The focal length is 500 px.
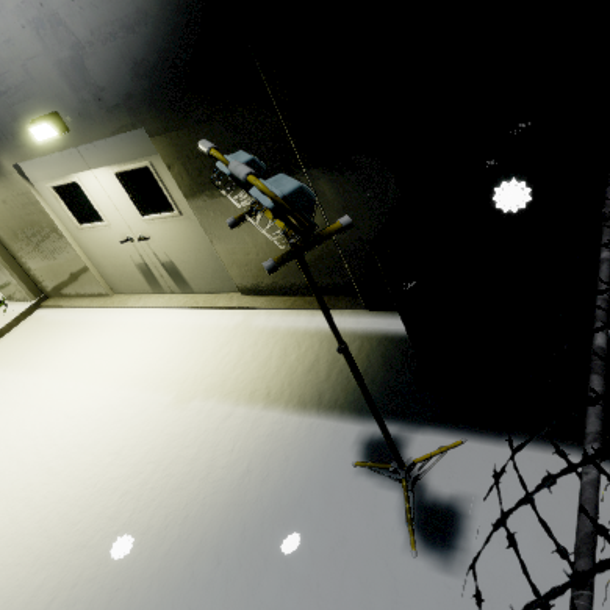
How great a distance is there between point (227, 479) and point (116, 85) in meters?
4.21

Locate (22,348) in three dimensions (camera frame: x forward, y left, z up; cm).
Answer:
(875, 445, -60)

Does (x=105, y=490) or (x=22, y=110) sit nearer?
(x=105, y=490)

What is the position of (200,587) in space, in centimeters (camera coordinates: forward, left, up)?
(394, 70, -196)

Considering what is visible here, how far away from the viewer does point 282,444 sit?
463 centimetres

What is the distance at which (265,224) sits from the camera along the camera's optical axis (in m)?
5.82

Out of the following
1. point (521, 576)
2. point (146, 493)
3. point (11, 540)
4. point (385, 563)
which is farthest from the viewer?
point (11, 540)

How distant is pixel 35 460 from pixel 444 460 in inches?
180

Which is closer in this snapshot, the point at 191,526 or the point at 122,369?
the point at 191,526

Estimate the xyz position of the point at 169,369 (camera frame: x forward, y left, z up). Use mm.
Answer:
(6389, 1578, -727)

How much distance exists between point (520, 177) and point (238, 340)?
3.91 meters

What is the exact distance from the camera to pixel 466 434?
3.88 m

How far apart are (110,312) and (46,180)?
222 cm

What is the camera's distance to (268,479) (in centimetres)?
441

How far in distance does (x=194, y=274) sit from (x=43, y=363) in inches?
104

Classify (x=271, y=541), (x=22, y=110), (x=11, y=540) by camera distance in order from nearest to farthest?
(x=271, y=541) → (x=11, y=540) → (x=22, y=110)

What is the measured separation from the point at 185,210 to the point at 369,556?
15.0ft

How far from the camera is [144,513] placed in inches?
186

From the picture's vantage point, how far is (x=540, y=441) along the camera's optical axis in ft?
11.7

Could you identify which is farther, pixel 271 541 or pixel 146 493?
pixel 146 493

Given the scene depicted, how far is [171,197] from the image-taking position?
253 inches

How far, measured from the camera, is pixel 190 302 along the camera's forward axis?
7522 millimetres

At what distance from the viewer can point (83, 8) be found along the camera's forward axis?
4968 millimetres
